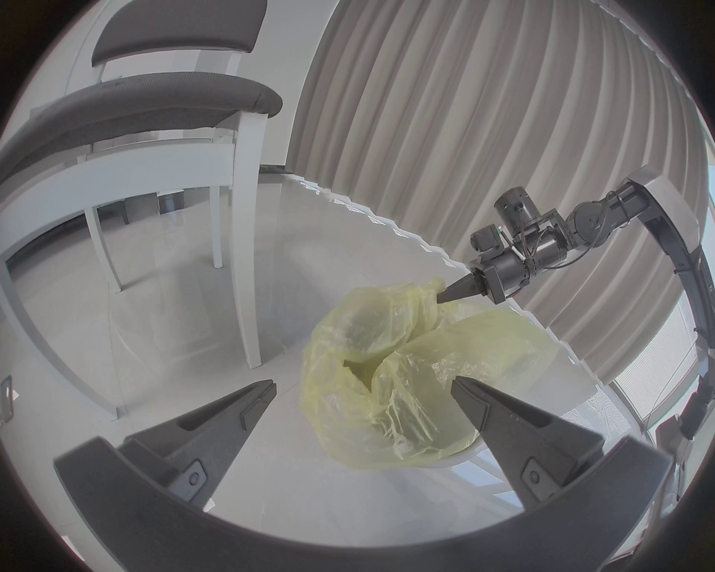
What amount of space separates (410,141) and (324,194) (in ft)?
2.705

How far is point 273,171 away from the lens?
5.632 ft

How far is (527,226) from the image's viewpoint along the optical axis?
20.6cm

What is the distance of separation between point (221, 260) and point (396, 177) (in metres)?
1.200

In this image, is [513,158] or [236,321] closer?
[236,321]

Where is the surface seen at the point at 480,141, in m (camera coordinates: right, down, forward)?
(0.709, -0.842, 0.840)

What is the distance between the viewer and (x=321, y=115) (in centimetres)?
133.2

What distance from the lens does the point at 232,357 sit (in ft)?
1.166

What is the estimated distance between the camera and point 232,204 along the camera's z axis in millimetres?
162

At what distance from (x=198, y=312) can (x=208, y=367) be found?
0.158 meters

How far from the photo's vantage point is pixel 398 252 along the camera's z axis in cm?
106.6

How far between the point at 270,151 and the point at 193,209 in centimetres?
119.6

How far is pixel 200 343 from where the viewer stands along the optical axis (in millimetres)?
346

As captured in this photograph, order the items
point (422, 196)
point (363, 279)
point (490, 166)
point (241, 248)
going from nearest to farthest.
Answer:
point (241, 248)
point (363, 279)
point (490, 166)
point (422, 196)

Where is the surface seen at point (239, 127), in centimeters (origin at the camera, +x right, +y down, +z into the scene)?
(-10.1, -13.4, 11.8)

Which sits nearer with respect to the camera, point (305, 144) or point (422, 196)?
point (422, 196)

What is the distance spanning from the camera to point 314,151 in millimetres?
1521

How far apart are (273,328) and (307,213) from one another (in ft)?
2.830

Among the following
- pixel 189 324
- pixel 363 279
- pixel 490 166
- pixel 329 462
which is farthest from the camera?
pixel 490 166

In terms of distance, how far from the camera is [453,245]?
1.182 m

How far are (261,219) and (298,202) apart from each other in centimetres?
44.4

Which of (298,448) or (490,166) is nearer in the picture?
(298,448)

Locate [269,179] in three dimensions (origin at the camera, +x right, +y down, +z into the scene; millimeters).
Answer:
(-810, -977, 1532)
